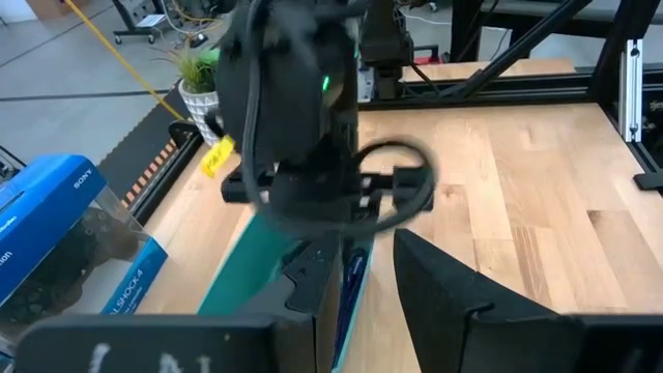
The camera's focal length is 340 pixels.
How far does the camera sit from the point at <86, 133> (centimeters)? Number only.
262.6
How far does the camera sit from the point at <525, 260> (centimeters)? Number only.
39.9
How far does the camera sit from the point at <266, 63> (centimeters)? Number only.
18.0
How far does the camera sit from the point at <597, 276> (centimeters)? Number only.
37.1
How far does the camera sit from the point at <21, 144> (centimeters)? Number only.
265.7
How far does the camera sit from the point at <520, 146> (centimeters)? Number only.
53.9
